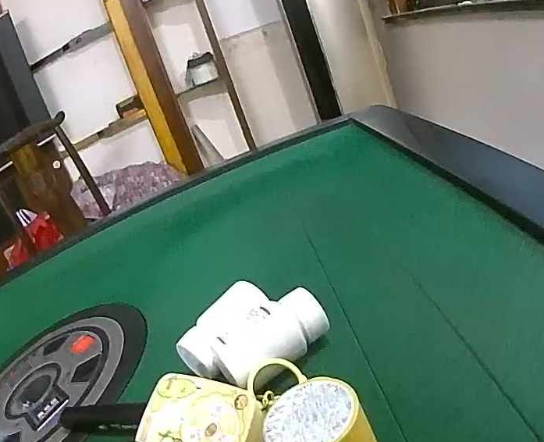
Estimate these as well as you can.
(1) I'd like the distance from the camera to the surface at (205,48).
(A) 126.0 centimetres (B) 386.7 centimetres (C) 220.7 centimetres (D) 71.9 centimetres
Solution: (C) 220.7 centimetres
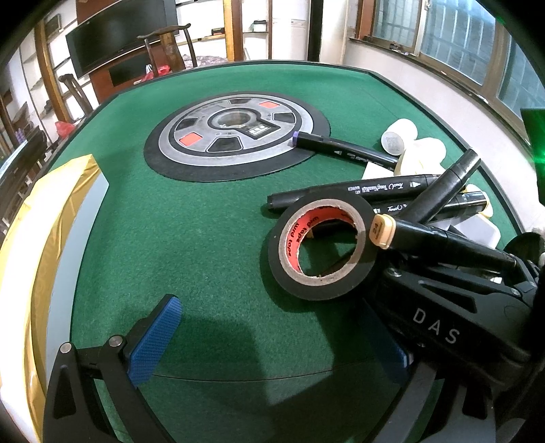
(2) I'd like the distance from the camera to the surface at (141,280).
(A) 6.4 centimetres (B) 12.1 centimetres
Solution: (B) 12.1 centimetres
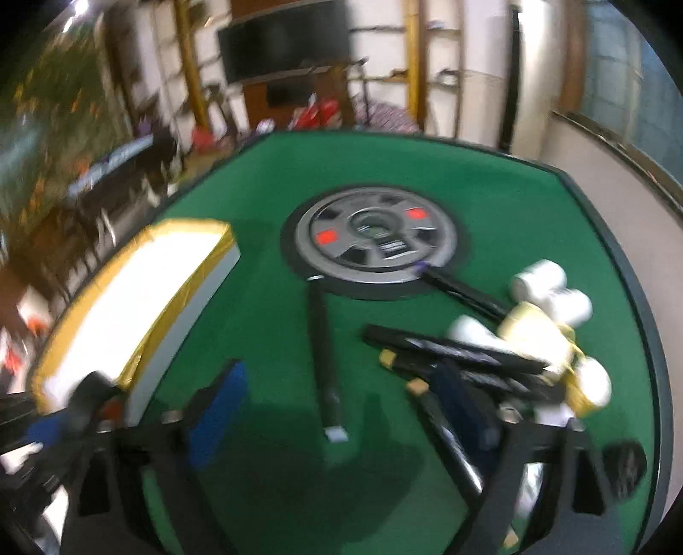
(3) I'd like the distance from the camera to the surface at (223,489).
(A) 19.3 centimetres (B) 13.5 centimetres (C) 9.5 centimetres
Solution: (B) 13.5 centimetres
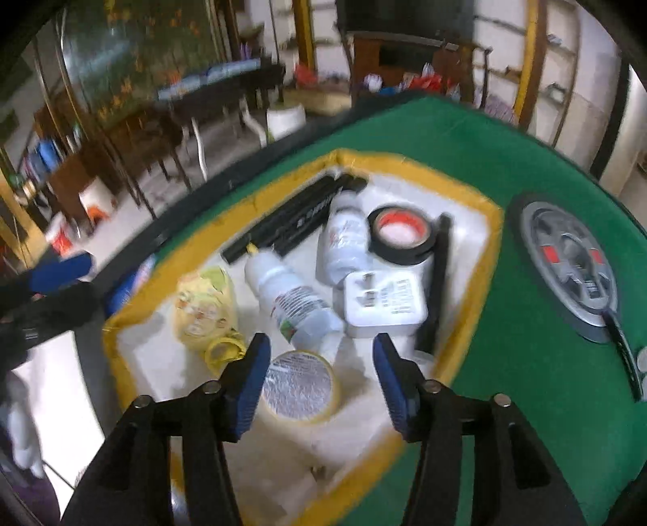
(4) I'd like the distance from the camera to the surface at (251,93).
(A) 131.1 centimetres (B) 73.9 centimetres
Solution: (A) 131.1 centimetres
